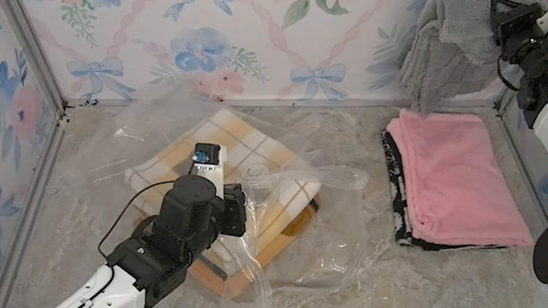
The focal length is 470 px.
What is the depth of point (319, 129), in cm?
118.5
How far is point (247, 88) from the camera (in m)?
1.239
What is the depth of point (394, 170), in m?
1.072
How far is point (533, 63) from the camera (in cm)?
73.6
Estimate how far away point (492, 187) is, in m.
1.007
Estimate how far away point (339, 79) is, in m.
1.232
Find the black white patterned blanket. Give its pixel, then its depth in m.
(393, 156), 1.085 m
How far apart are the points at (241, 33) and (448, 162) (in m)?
0.563
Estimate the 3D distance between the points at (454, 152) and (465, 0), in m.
0.354
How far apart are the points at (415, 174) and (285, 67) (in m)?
0.424
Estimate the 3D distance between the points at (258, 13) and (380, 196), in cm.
50.6
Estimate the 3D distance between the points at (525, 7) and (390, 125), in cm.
41.1
